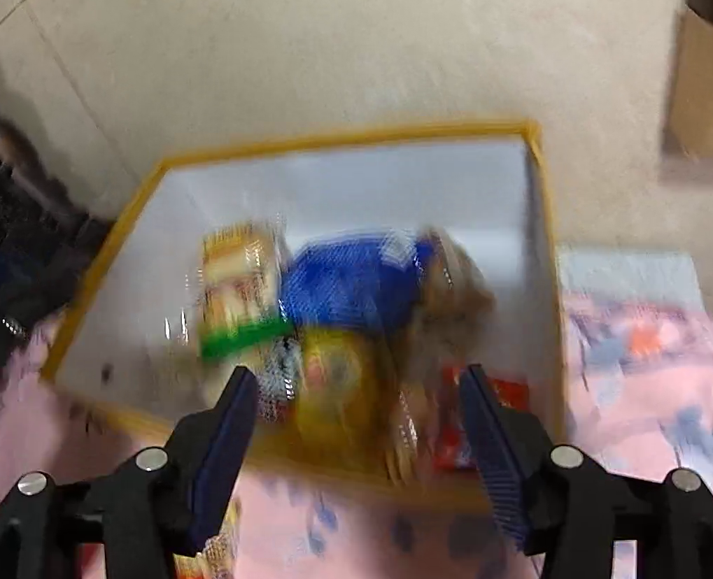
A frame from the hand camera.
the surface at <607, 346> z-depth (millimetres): 273
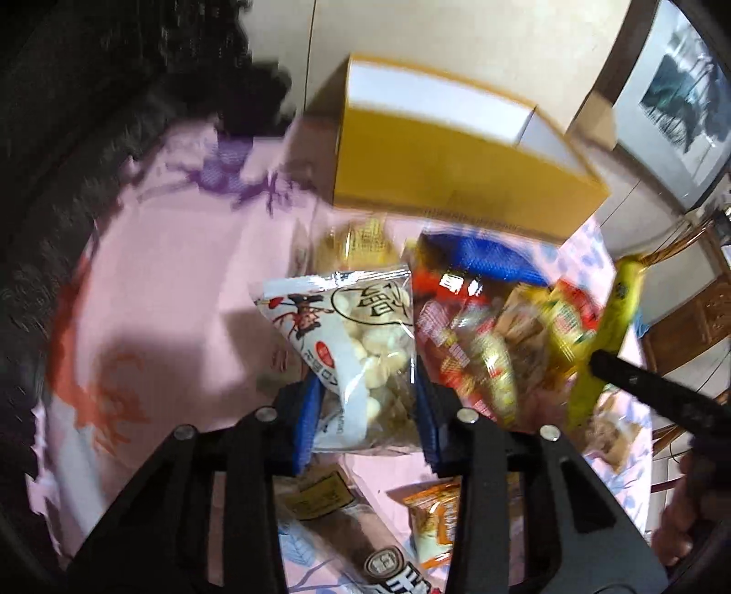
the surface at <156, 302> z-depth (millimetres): 197
